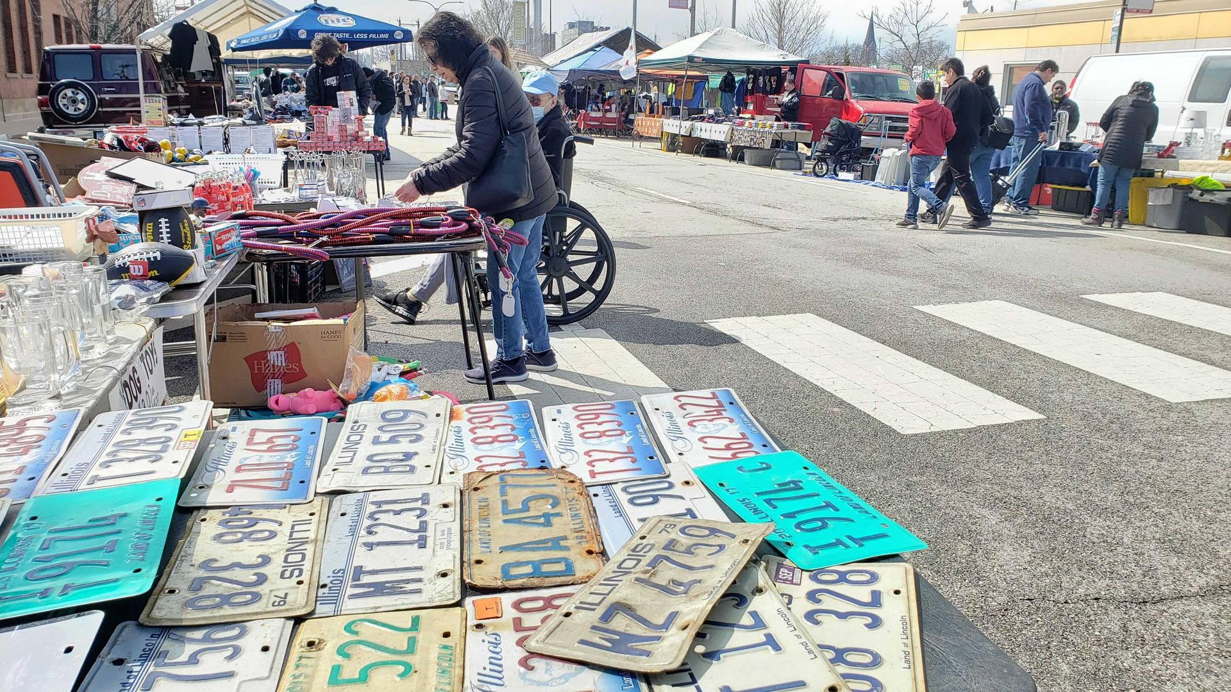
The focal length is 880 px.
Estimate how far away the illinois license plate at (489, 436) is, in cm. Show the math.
Edges: (442, 464), (551, 464)
Real size ≈ 29.2 cm
Apparent size = 551 - 442 = 109 px
Distance from the camera = focal length × real size / apparent size = 880 × 29.2 / 109 = 235.7 cm
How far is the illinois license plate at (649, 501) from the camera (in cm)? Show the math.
Edges: (601, 541), (720, 505)
Real size ≈ 29.1 cm
Apparent size = √((720 - 601)² + (541 - 505)²) = 124 px
Distance from the camera = focal length × real size / apparent size = 880 × 29.1 / 124 = 206.5 cm
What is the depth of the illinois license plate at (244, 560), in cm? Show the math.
Edges: (139, 620), (328, 498)
Real size ≈ 44.3 cm
Apparent size = √((328 - 139)² + (620 - 498)²) = 225 px
Distance from the camera = focal length × real size / apparent size = 880 × 44.3 / 225 = 173.3 cm
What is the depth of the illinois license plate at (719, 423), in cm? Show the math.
Edges: (641, 397), (779, 449)
Real size ≈ 41.7 cm
Apparent size = √((779 - 641)² + (449 - 397)²) = 147 px
Distance from the camera = focal length × real size / apparent size = 880 × 41.7 / 147 = 249.6 cm
